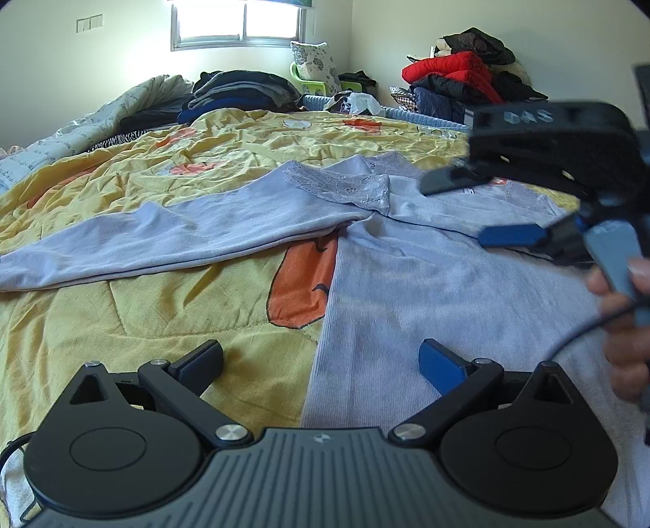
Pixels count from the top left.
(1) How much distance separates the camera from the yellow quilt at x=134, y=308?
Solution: Approx. 16.2 cm.
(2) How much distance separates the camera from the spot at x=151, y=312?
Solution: Approx. 16.1 cm.
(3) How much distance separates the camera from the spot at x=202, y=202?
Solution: Approx. 27.1 cm.
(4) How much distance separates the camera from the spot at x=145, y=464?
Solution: Approx. 4.3 cm.
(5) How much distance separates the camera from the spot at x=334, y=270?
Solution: Approx. 19.5 cm.
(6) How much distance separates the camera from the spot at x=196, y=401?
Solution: Approx. 7.0 cm.
